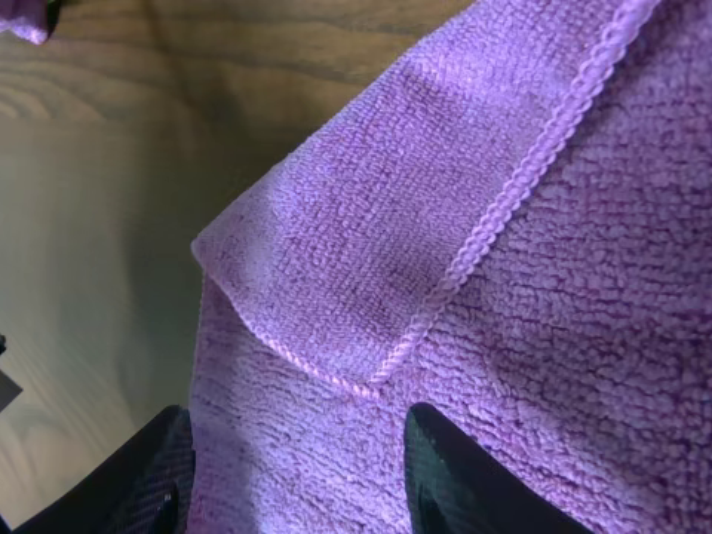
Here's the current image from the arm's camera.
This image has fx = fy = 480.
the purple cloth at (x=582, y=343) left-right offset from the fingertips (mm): right 60
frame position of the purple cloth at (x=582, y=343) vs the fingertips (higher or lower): higher
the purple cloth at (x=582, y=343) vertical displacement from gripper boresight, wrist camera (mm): up 15
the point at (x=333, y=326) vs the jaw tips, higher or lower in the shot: higher
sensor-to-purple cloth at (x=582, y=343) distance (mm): 99
